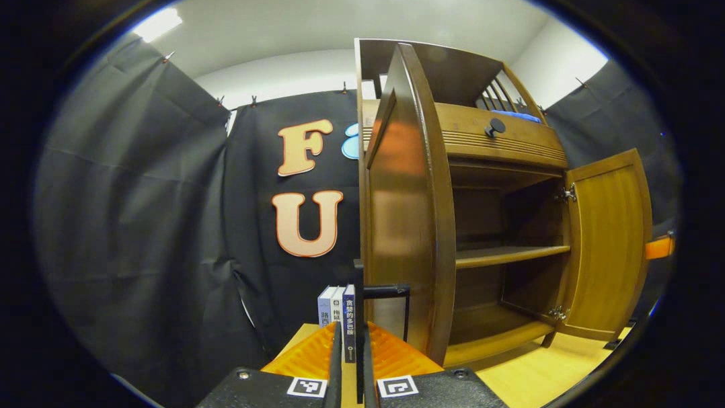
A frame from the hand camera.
> Is the surface at x=489, y=74 in excess of 40 cm from the lens?
Yes.
> Quick one: depth of the surface at x=331, y=164?
91.9 cm, roughly.
> How much distance separates the camera from the surface at x=515, y=178?
Looks like 48.1 cm.
